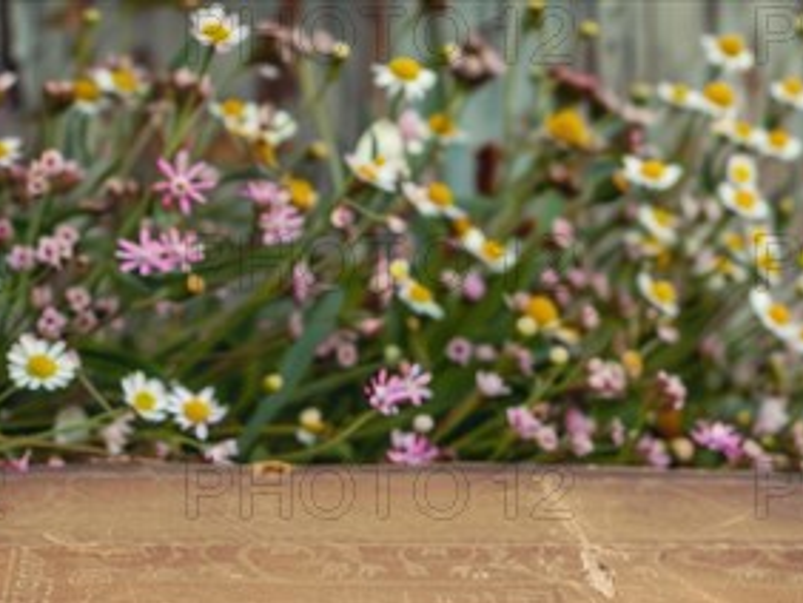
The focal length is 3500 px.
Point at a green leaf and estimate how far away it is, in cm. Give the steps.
Position in the image: (294, 368)
Endpoints: (240, 453), (340, 291)
Apparent span = sqrt((340 - 240)^2 + (453 - 291)^2) = 190 px
Real span: about 4.4 cm
Distance = focal length * real span / apparent span = 3500 * 4.4 / 190 = 81.1 cm
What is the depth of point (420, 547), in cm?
71.8
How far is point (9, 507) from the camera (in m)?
0.733
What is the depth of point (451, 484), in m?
0.757
